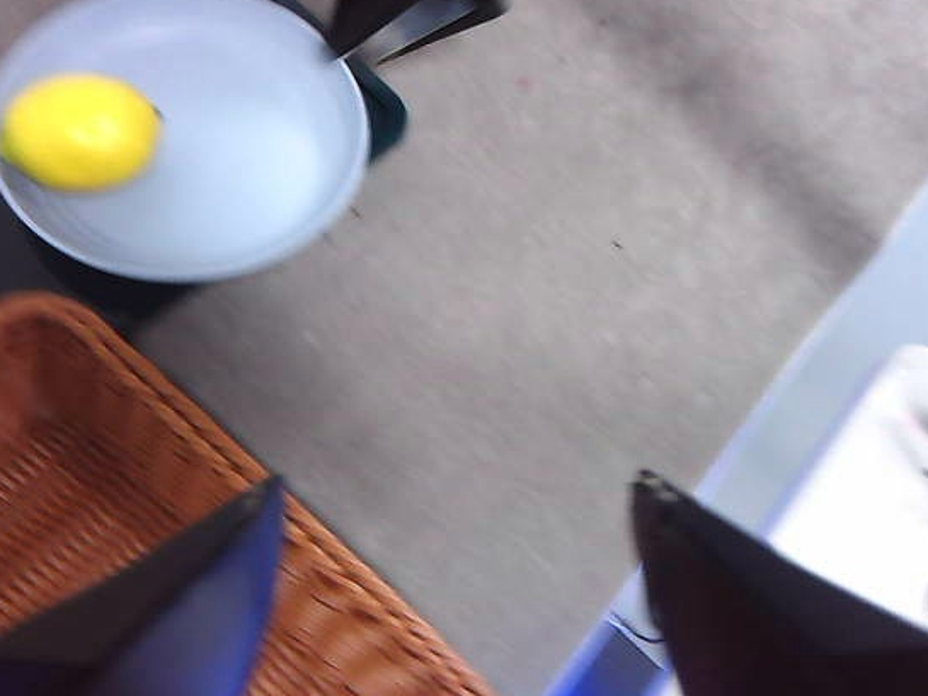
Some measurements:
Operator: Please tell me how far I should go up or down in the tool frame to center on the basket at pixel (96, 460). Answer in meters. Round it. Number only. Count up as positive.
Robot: -0.11
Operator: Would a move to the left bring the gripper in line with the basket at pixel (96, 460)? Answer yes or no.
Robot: Yes
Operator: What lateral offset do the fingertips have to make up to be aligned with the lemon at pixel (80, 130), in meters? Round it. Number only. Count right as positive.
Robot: -0.19
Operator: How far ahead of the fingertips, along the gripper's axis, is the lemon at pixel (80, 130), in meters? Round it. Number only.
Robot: 0.29
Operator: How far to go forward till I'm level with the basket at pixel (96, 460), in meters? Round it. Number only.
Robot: 0.22
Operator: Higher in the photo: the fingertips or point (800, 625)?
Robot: The fingertips
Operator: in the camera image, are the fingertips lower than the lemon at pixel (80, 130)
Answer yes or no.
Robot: Yes
